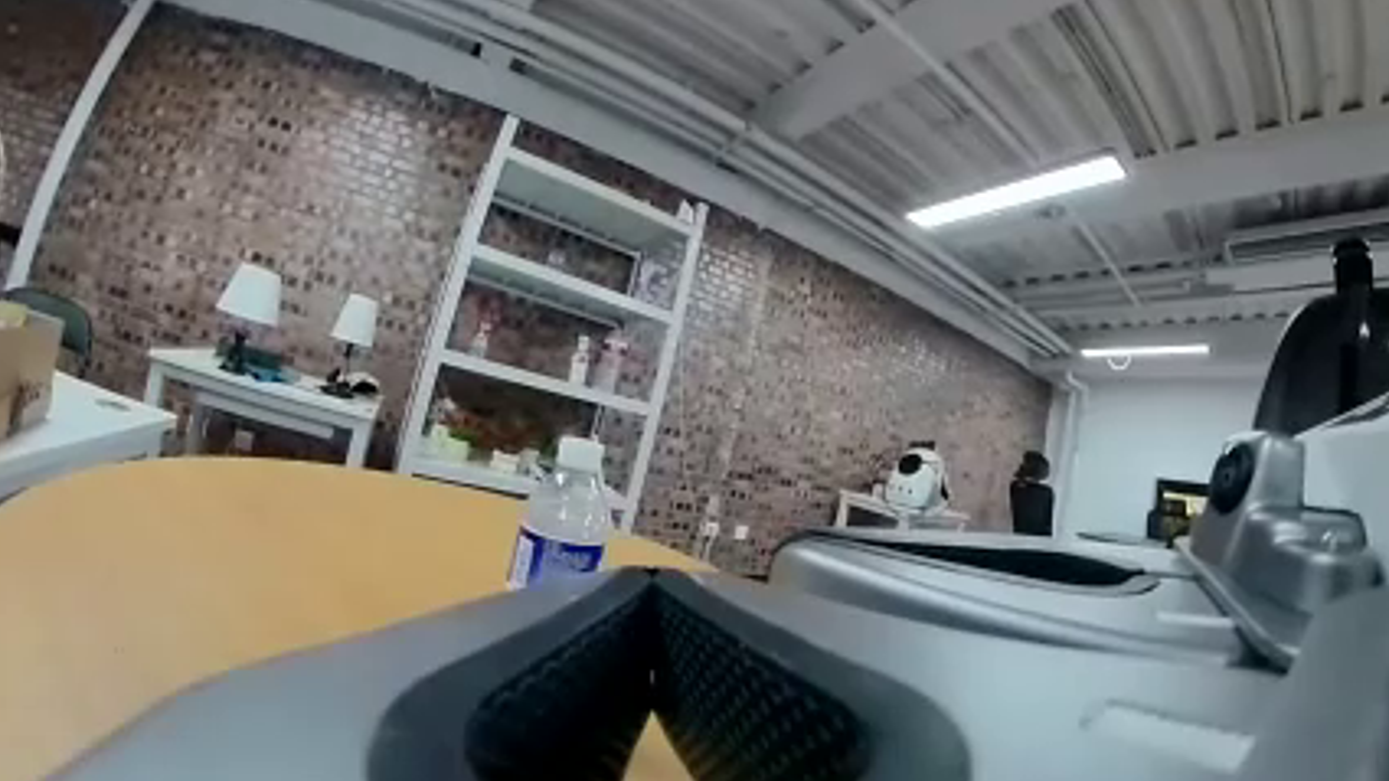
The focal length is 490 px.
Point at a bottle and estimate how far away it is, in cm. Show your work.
Pixel: (563, 531)
Opposite edges: (528, 507), (608, 527)
Size in pixels = sqrt((608 - 528)^2 + (527 - 507)^2) = 82 px
Physical size ≈ 5.6 cm
Distance = focal length * physical size / size in pixels = 490 * 5.6 / 82 = 33.5 cm
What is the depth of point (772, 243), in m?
3.21
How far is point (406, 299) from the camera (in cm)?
224.9
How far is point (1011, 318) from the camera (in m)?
3.84
